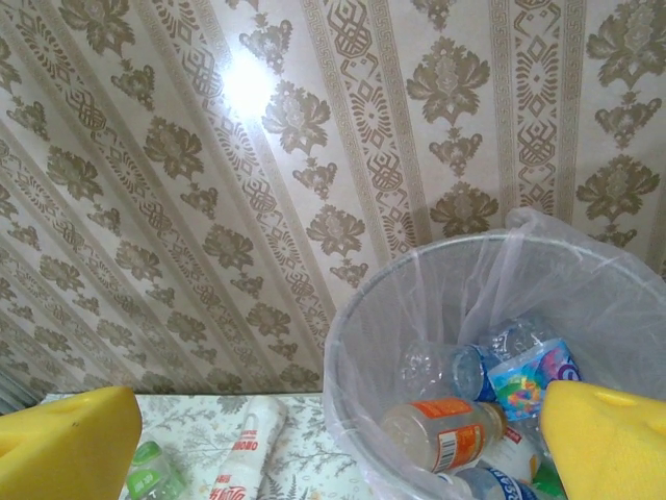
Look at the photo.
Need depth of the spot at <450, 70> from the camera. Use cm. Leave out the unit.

34.0

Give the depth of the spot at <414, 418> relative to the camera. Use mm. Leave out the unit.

321

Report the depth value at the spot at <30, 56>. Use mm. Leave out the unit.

386

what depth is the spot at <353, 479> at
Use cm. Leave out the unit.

53.3

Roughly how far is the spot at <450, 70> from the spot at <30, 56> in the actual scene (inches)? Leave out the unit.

15.5

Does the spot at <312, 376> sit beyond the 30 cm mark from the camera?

Yes.

